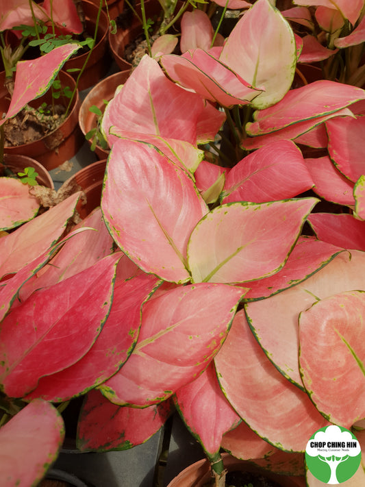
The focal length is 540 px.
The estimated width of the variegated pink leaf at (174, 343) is 3 inches.
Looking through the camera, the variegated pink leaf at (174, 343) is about 20 inches away.
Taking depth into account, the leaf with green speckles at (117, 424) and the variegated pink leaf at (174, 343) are 5 inches apart.
